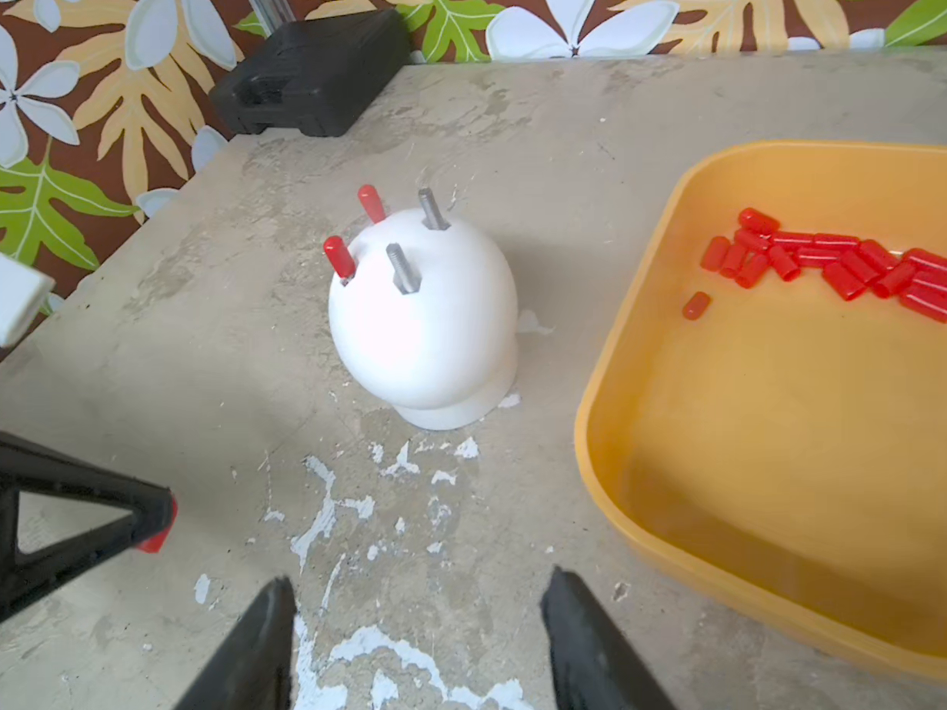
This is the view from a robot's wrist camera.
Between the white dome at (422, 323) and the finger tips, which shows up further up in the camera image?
the white dome at (422, 323)

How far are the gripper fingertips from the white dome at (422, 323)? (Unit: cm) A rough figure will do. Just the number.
18

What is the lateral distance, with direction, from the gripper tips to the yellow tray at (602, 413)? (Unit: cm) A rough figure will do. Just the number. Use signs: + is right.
9

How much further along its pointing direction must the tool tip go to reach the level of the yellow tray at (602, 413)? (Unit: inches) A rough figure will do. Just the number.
6

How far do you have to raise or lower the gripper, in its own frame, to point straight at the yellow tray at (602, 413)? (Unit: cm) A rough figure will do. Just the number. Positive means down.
7

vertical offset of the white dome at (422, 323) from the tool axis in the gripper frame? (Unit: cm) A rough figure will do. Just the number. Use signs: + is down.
4

